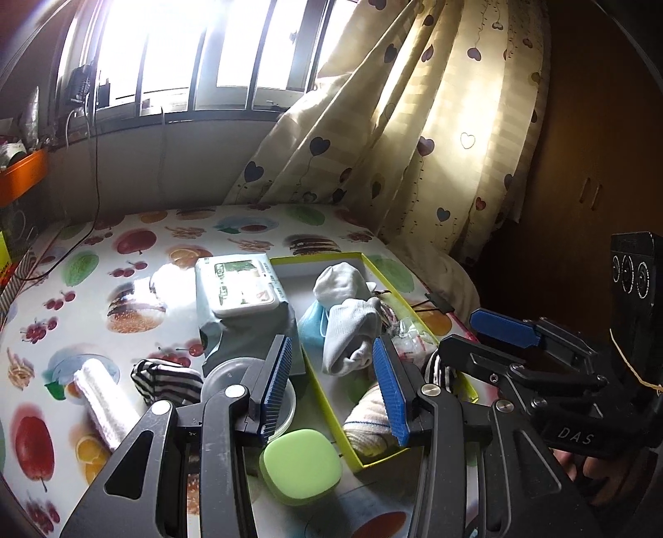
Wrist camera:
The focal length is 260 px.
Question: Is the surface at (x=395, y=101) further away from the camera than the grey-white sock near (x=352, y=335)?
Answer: yes

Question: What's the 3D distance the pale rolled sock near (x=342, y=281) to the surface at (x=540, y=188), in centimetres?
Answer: 92.1

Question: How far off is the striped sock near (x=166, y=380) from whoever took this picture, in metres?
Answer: 0.172

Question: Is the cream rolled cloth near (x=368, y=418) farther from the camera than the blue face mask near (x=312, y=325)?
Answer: no

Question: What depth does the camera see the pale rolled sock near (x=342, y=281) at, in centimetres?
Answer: 29.7

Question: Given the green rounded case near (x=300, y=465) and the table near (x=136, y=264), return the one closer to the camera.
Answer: green rounded case

